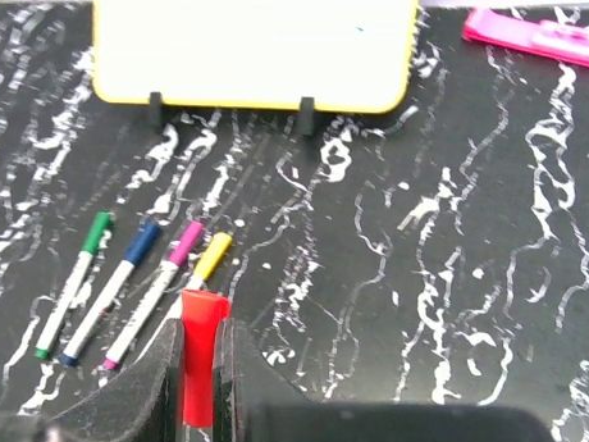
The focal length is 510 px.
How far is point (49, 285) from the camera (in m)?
0.46
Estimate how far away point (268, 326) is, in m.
0.39
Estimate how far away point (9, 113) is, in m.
0.58
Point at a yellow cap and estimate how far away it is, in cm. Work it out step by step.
Location: (222, 240)
Opposite edges: (200, 276), (225, 233)
Span in pixels = √((225 − 200)² + (276 − 233)²) = 50 px
Actual span ≈ 4.1 cm
Depth = focal length × actual span ÷ span in pixels = 510 × 4.1 ÷ 50 = 41.8 cm
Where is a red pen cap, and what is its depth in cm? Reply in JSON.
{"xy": [204, 308], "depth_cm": 14.4}
